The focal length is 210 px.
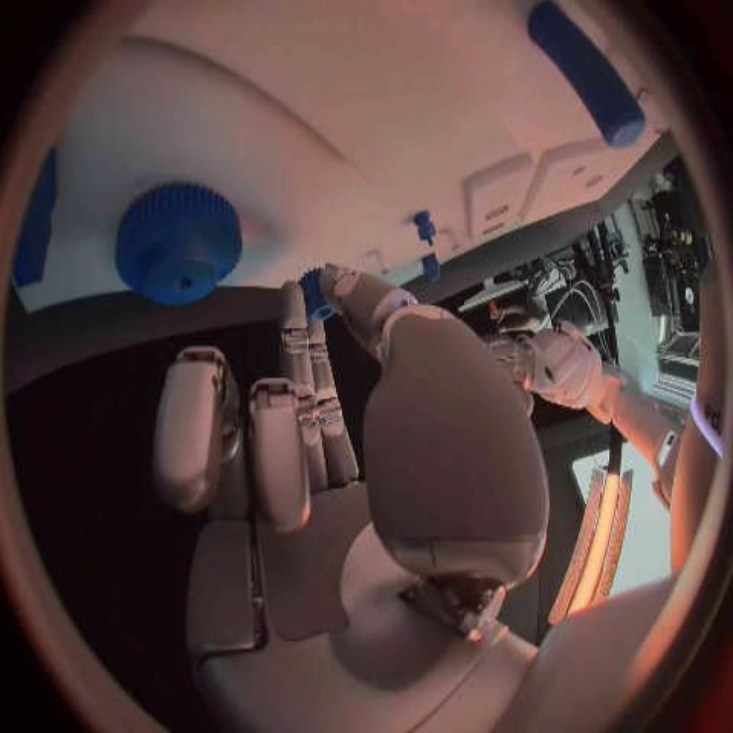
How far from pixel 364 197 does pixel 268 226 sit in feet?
0.185

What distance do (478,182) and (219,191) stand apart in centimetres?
15.0

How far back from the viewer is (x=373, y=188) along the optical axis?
99 millimetres

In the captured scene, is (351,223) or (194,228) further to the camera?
(351,223)

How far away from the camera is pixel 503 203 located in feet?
0.425

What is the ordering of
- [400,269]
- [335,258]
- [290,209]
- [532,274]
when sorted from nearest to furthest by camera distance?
[290,209] → [335,258] → [400,269] → [532,274]

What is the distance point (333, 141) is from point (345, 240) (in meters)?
0.079

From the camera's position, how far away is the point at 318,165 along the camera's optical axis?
2.89 inches

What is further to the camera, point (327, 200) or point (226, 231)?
point (327, 200)

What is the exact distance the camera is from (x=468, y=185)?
0.110 metres

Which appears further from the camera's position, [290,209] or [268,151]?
[290,209]

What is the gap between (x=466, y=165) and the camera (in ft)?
0.306

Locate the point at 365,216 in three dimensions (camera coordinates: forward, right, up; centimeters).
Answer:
(12.2, 0.3, 7.9)

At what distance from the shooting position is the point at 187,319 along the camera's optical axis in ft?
0.490

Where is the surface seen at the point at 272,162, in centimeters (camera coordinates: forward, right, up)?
(6.3, -3.5, 6.5)

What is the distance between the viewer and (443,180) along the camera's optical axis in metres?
0.105

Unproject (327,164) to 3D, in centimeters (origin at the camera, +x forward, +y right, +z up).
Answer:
(7.4, -1.5, 7.2)

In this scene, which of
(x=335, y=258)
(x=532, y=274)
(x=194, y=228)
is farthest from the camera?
(x=532, y=274)

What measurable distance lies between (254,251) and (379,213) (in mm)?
83

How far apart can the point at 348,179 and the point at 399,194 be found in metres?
0.039

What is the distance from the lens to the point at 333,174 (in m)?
0.082

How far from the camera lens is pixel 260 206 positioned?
8.1 cm

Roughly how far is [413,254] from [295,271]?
128 millimetres
